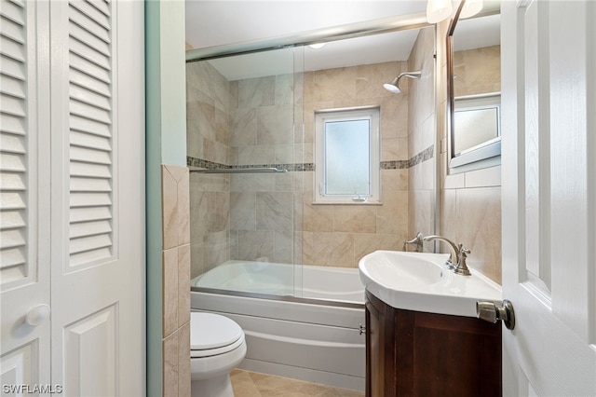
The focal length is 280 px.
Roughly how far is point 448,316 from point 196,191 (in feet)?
6.19

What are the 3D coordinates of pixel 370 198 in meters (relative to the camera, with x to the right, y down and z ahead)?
(0.67, 0.00, 2.64)

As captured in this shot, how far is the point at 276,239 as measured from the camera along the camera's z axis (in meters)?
2.36

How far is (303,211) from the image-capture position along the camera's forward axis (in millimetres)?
2711

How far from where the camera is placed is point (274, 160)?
2361mm

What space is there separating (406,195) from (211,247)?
5.71 feet

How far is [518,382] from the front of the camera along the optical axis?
1.97 ft

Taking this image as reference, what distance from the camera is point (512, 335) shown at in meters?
0.63

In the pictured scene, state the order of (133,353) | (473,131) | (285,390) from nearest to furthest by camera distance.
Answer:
1. (133,353)
2. (473,131)
3. (285,390)

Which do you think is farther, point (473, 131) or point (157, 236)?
point (473, 131)

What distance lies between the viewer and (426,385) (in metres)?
0.88

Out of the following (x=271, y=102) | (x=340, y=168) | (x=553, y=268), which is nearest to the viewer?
(x=553, y=268)

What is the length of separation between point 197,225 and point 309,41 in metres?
1.56

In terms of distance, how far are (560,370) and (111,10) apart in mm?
1128

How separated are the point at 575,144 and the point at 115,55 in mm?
914

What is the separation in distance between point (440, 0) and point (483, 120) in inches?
23.2

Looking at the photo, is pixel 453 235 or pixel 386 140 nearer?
pixel 453 235

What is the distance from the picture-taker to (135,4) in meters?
0.74

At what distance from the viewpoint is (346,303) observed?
172cm

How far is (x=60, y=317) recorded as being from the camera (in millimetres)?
562

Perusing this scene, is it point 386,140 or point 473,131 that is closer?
point 473,131

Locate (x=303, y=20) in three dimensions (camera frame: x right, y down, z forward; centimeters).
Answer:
(4, -125, 198)

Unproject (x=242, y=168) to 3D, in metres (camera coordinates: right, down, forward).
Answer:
(-0.48, -0.26, 2.44)
